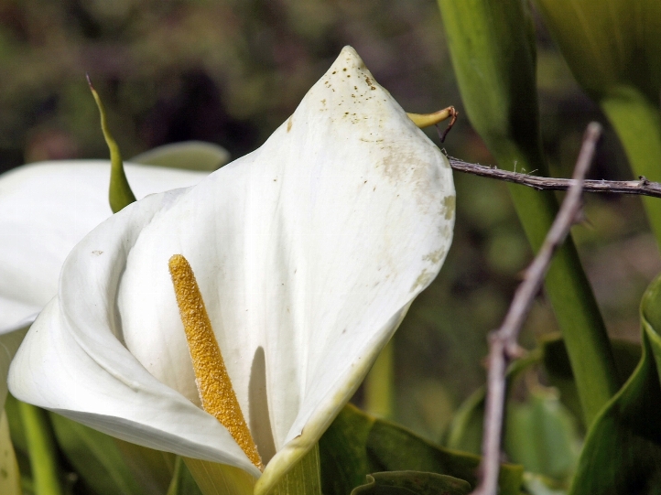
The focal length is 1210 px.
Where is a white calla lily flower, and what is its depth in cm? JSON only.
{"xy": [257, 282], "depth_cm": 35.1}
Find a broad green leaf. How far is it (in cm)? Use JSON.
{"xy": [398, 453], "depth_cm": 38.8}
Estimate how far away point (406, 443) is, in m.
0.388
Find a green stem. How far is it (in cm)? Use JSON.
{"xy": [382, 384], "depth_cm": 55.0}
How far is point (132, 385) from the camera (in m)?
0.296
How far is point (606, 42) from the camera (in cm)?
38.0
